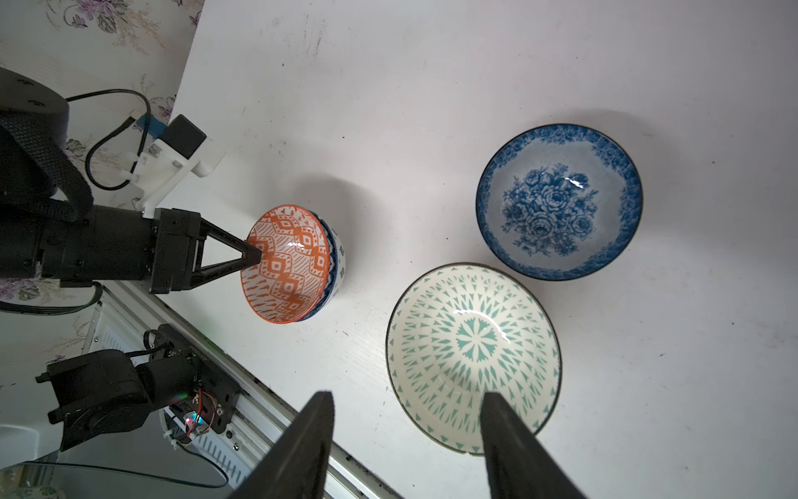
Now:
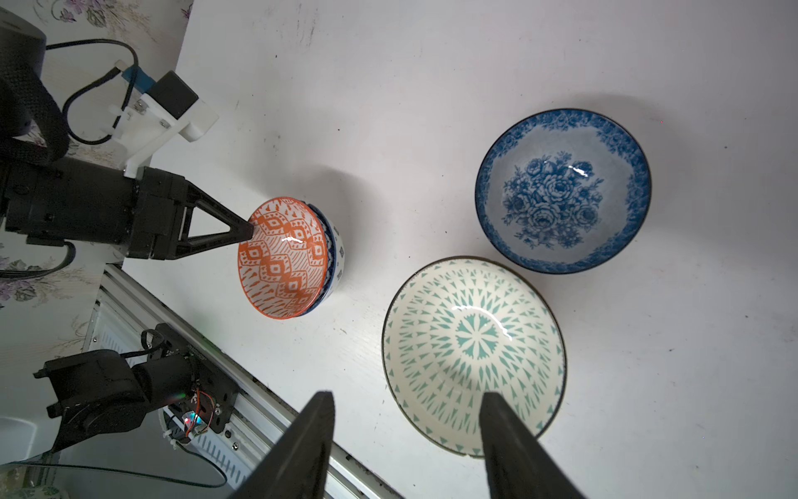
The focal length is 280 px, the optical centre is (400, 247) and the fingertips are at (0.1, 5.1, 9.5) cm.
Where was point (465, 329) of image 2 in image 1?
[465, 332]
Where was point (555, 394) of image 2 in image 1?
[550, 394]
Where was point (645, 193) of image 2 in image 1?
[637, 205]
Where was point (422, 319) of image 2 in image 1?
[424, 322]
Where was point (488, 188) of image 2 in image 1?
[488, 197]
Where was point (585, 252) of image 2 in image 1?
[581, 260]
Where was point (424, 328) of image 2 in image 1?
[425, 331]
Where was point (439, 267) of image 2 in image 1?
[441, 272]
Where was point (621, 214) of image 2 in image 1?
[614, 224]
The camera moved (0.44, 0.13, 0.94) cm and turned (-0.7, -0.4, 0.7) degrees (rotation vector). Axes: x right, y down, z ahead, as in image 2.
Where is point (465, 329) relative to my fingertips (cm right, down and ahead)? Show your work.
In image 1: (465, 332)
Lens distortion: small
Corrected for the turn = (465, 332) rotated by (0.7, 0.4, -0.7) degrees = (468, 328)
Disparity in x = 468 - 465 = 3 px, too small to triangulate
Estimated depth ≈ 22.7 cm
Right of the camera ≈ 5.3 cm
Down from the camera ≈ 6.2 cm
From the fingertips = (right, down, depth) - fingertips = (5.3, 6.2, 22.7) - (0.1, 5.1, 9.5) = (5.2, 1.1, 13.2) cm
Is that point where the fingertips would close? no
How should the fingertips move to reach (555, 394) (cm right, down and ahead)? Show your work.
In image 1: (550, 394)
Lens distortion: small
Corrected for the turn = (550, 394) rotated by (0.7, 0.4, -0.7) degrees = (553, 388)
Disparity in y = 388 - 394 = -6 px, too small to triangulate
Estimated depth ≈ 15.9 cm
Right of the camera ≈ 8.8 cm
Down from the camera ≈ 7.7 cm
From the fingertips = (right, down, depth) - fingertips = (8.8, 7.7, 15.9) - (0.1, 5.1, 9.5) = (8.7, 2.6, 6.4) cm
Is that point where the fingertips would close? no
